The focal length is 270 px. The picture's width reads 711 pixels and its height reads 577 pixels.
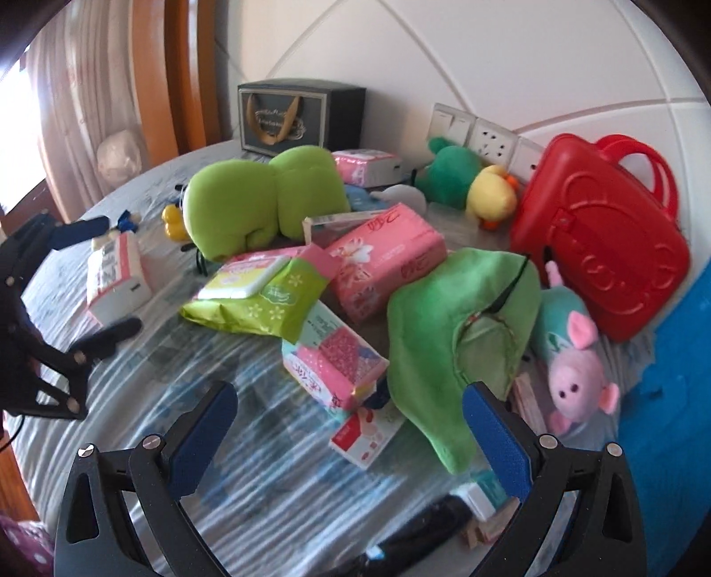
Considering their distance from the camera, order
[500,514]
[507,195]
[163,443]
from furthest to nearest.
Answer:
[507,195] → [500,514] → [163,443]

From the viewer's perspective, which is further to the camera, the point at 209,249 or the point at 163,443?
the point at 209,249

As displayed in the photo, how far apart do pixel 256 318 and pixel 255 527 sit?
179 millimetres

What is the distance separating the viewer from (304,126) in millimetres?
431

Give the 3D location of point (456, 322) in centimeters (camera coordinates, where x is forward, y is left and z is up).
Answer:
(22.6, -9.1, -1.6)

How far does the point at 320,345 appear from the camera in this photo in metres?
0.194

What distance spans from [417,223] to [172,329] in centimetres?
28.7

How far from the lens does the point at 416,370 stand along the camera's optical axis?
0.223m

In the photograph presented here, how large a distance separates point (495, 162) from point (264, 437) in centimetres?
53.1

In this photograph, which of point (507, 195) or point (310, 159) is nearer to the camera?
point (310, 159)

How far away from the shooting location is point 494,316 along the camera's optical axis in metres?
0.229

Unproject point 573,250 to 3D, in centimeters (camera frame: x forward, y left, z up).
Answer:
(28.0, -30.7, 7.2)

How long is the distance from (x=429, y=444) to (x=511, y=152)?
1.539 ft

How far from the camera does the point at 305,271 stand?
22.2cm

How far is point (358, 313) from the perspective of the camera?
0.255 m

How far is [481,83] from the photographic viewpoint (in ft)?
1.036

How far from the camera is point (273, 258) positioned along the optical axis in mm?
238

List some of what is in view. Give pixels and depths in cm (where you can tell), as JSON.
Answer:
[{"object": "small red-and-white box", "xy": [367, 437], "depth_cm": 20.0}, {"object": "red case", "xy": [596, 253]}, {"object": "pink pig plush", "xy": [573, 355], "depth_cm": 19.7}, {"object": "wipes pack", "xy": [262, 298], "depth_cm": 20.2}, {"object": "pink-and-teal tissue pack", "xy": [333, 360], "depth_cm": 18.8}, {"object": "large pink tissue pack", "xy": [382, 262], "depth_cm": 24.2}]
